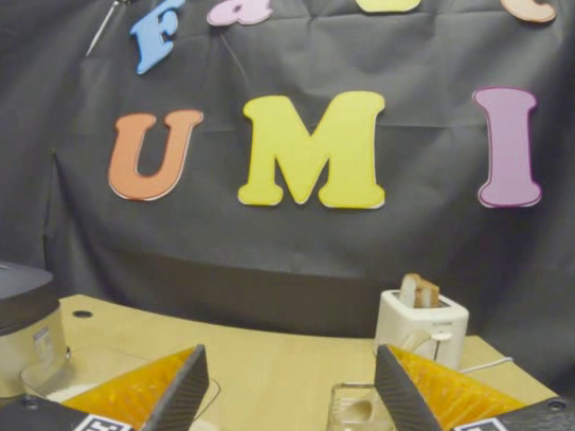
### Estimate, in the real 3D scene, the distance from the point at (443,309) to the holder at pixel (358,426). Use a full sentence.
The segment joining the point at (443,309) and the holder at pixel (358,426) has a length of 31 centimetres.

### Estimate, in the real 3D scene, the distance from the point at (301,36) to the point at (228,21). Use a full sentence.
The segment joining the point at (301,36) and the point at (228,21) has a length of 30 centimetres.

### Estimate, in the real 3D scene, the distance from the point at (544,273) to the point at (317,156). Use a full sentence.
The segment joining the point at (544,273) and the point at (317,156) has a length of 62 centimetres.

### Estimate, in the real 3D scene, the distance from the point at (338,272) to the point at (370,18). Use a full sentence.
The segment joining the point at (338,272) and the point at (370,18) has a length of 78 centimetres.

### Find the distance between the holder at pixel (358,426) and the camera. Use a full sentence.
Along the camera's viewing axis, the holder at pixel (358,426) is 29 centimetres out.

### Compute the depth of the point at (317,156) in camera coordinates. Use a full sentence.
The camera is separated from the point at (317,156) by 81 centimetres.

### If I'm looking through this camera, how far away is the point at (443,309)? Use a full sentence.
The estimated depth of the point at (443,309) from the camera is 52 centimetres.

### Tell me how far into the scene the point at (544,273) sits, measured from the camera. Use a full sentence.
Seen from the camera, the point at (544,273) lies at a depth of 62 centimetres.

